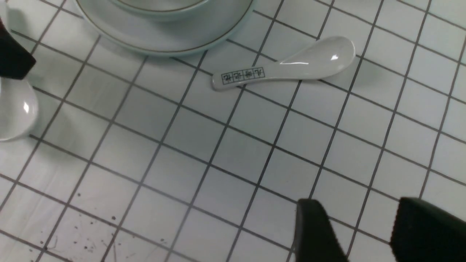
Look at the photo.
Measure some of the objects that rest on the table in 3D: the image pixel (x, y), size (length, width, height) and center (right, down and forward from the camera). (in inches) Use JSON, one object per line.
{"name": "white ceramic spoon", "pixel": [329, 56], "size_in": [5.2, 1.3, 1.1], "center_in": [1.8, -2.4, 12.3]}

